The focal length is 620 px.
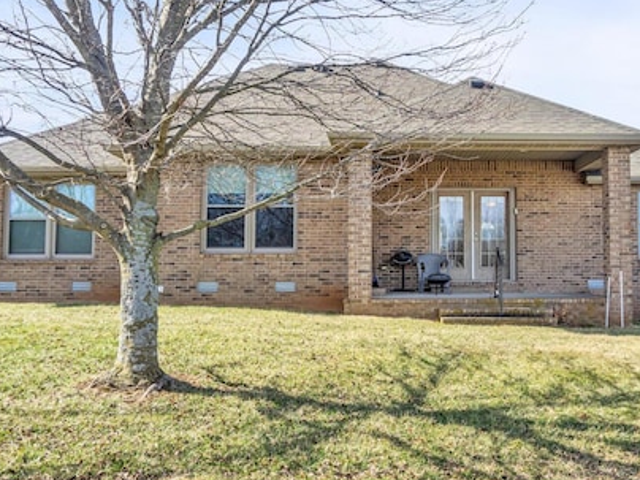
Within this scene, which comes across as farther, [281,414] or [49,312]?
[49,312]

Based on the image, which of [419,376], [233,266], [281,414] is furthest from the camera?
[233,266]

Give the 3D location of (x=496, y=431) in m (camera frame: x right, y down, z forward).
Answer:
(1.45, 1.56, 5.18)

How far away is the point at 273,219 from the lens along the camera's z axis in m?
11.9

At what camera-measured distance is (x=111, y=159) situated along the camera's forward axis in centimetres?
1210

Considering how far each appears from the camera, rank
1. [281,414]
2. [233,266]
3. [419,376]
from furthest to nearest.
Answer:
[233,266]
[419,376]
[281,414]

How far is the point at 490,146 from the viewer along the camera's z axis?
35.0 feet

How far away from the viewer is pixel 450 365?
23.1ft

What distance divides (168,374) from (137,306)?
35.2 inches

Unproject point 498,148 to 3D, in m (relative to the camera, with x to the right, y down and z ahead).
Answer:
(3.12, -1.61, 10.78)

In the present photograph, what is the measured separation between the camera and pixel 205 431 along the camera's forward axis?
4.93 meters

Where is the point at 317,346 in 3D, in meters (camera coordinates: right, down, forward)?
(-0.03, 1.27, 7.59)

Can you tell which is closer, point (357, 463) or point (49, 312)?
point (357, 463)

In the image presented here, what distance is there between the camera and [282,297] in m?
11.7

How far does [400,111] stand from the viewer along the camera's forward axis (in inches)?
240

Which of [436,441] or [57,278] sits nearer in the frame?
[436,441]

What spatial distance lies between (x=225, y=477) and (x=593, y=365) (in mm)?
4692

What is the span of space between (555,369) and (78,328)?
19.5 ft

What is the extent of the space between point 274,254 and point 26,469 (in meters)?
7.68

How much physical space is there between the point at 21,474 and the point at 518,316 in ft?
26.8

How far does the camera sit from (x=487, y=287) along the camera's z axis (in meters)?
12.8

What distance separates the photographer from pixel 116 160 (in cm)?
1204

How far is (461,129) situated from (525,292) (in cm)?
519
